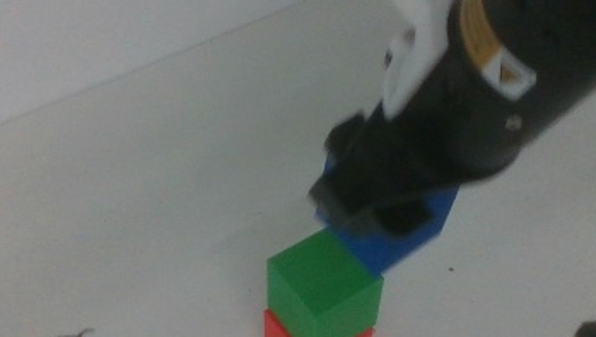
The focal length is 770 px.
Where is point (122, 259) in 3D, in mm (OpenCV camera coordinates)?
(-132, 68, 582)

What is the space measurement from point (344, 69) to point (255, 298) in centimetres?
25.7

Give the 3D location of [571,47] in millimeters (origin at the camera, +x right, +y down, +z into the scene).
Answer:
(75, -33, 213)

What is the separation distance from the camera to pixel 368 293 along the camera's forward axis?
1.465 ft

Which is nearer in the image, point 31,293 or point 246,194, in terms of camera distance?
point 31,293

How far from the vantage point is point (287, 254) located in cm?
45.7

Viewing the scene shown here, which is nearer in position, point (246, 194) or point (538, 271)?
point (538, 271)

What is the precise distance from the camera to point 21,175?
0.642m

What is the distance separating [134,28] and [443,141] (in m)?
0.478

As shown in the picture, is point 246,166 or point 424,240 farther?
point 246,166

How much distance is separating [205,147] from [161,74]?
0.105m

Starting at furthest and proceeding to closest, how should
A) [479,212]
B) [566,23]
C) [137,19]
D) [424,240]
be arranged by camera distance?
[137,19] → [479,212] → [424,240] → [566,23]

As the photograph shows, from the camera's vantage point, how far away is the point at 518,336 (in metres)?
0.528

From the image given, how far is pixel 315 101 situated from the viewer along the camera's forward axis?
0.687m

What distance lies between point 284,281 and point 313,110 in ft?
0.871

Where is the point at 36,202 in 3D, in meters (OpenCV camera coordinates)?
(-0.208, 0.027, 0.622)

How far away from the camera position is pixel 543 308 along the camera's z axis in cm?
54.2

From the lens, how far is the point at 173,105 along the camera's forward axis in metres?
0.692

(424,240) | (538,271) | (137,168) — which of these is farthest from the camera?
(137,168)

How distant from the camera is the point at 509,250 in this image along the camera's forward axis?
57.5 cm

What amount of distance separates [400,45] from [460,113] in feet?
0.161

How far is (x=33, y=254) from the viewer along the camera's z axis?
0.588 m

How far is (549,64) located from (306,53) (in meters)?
0.521
